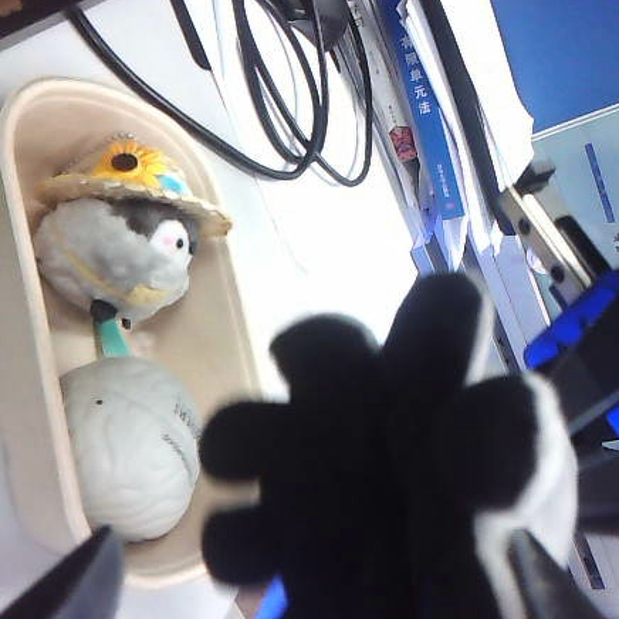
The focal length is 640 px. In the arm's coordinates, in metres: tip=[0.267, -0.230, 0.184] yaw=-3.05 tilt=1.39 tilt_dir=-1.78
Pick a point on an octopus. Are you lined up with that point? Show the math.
Octopus: pixel (392, 463)
Going straight down, the gripper lands: left of the picture
Error right in the picture ≈ 0.008 m
Error up in the picture ≈ 0.012 m
Picture right, in the arm's axes = (cos(yaw), sin(yaw)) = (cos(-3.05), sin(-3.05)) = (-0.996, -0.091)
Picture up, in the arm's axes = (-sin(yaw), cos(yaw)) = (0.091, -0.996)
Move = error right × picture right + error up × picture up = 0.008 × (-0.996, -0.091) + 0.012 × (0.091, -0.996) = (-0.007, -0.013) m
New position = tip + move = (0.267, -0.230) + (-0.007, -0.013) = (0.260, -0.243) m
Length of the move = √((-0.007)² + (-0.013)²) = 0.015 m
Lined up (within 0.02 m)? 0.015 < 0.02, so yes
